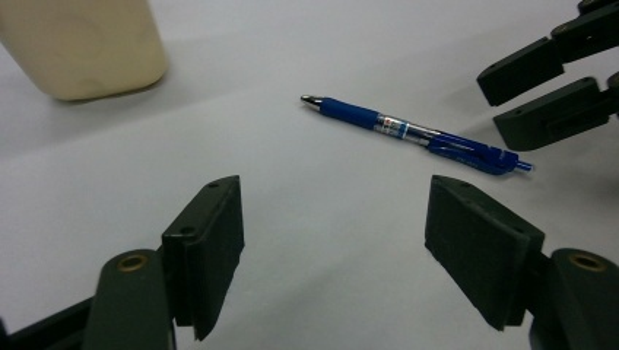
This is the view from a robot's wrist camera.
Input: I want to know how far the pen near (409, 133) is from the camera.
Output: 20.4 cm.
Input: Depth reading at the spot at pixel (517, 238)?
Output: 6.6 cm.
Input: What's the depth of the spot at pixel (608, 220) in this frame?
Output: 17.6 cm.
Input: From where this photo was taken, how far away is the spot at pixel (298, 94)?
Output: 24.0 cm.
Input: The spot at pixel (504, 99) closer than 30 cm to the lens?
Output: Yes.
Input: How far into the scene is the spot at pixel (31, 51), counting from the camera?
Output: 18.3 cm.
